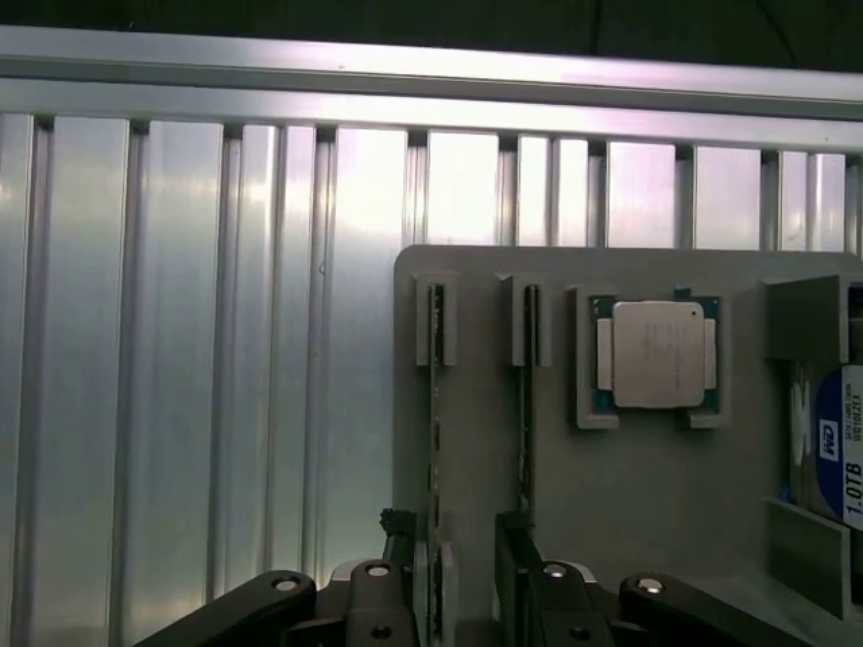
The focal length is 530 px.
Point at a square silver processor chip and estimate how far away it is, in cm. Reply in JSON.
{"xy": [657, 336], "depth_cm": 21.2}
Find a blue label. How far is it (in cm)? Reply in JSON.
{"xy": [831, 398], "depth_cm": 20.0}
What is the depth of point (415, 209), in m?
0.232
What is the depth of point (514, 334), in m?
0.201
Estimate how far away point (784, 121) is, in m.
0.240
